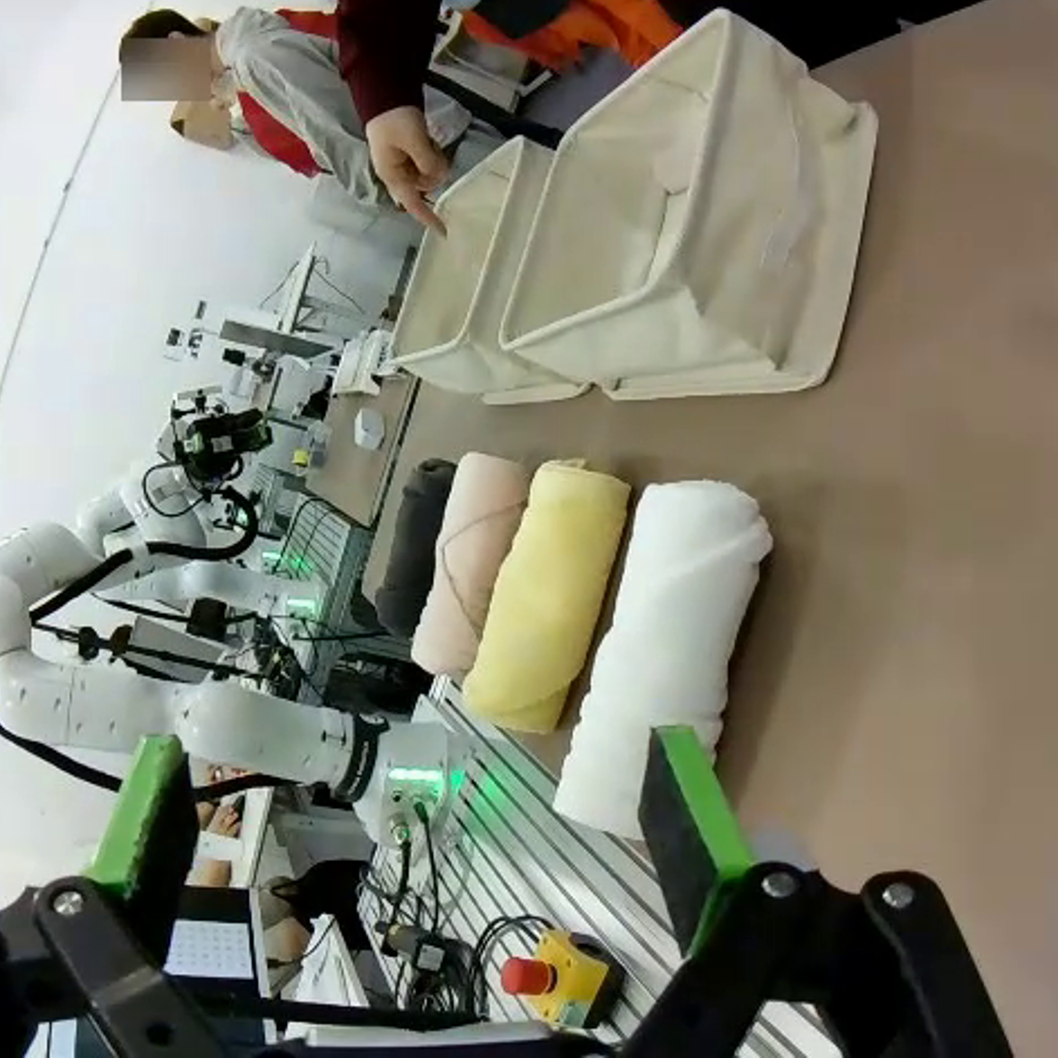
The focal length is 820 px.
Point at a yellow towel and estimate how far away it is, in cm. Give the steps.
Position in the image: (551, 585)
Endpoints: (508, 726), (587, 471)
Size in pixels = √((587 - 508)² + (726 - 471)²) = 267 px
Real size ≈ 20.7 cm
Distance from the camera = focal length · real size / size in pixels = 820 · 20.7 / 267 = 63.6 cm
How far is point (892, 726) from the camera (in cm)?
35.5
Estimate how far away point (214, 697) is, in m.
0.996
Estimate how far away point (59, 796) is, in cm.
412.0
